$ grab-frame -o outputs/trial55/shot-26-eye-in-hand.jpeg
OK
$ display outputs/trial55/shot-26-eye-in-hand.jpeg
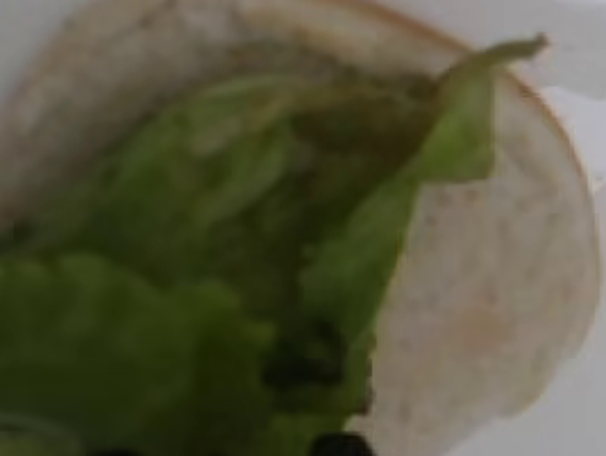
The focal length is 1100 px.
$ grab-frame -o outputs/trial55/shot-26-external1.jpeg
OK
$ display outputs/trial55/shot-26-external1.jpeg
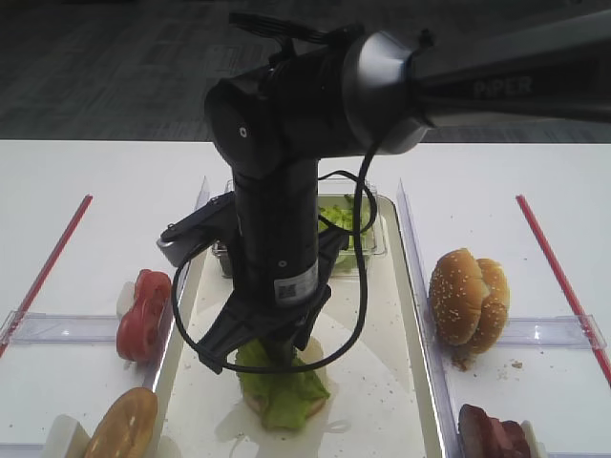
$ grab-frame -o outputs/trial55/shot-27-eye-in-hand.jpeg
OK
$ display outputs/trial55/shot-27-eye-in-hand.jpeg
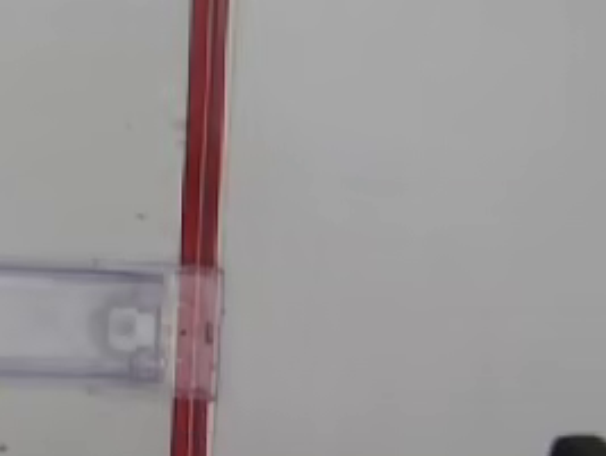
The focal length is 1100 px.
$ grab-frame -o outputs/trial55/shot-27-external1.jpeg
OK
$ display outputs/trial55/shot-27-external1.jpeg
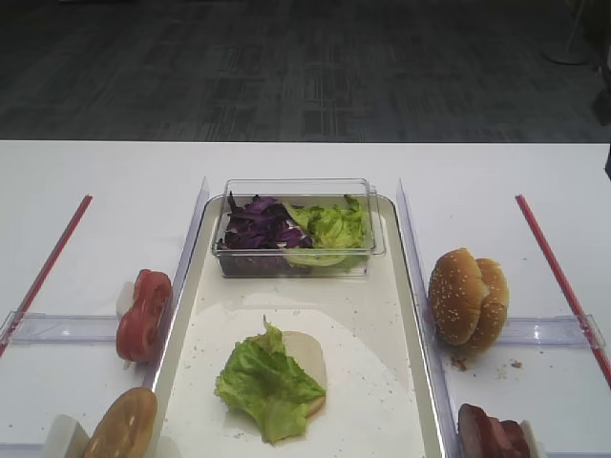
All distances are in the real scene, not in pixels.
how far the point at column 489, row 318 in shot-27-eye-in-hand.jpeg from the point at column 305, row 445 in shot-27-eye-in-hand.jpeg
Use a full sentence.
The segment joining the point at column 489, row 318 in shot-27-eye-in-hand.jpeg and the point at column 305, row 445 in shot-27-eye-in-hand.jpeg has a length of 6.5 cm.

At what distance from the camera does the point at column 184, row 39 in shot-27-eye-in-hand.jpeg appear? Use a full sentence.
From where the picture was taken, the point at column 184, row 39 in shot-27-eye-in-hand.jpeg is about 30.1 cm away.

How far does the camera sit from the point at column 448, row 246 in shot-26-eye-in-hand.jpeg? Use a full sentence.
The depth of the point at column 448, row 246 in shot-26-eye-in-hand.jpeg is 15.4 cm.

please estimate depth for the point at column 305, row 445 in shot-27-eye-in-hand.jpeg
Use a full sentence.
The camera is separated from the point at column 305, row 445 in shot-27-eye-in-hand.jpeg by 32.3 cm.

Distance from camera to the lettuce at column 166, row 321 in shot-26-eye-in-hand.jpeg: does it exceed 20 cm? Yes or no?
No.

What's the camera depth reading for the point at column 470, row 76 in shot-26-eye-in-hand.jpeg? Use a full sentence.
The distance from the camera to the point at column 470, row 76 in shot-26-eye-in-hand.jpeg comes out to 14.2 cm.

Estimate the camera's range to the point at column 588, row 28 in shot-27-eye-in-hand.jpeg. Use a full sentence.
From where the picture was taken, the point at column 588, row 28 in shot-27-eye-in-hand.jpeg is about 31.4 cm away.

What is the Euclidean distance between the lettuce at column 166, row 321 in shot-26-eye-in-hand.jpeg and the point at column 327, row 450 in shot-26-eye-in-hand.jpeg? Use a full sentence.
Taking depth into account, the lettuce at column 166, row 321 in shot-26-eye-in-hand.jpeg and the point at column 327, row 450 in shot-26-eye-in-hand.jpeg are 2.1 cm apart.

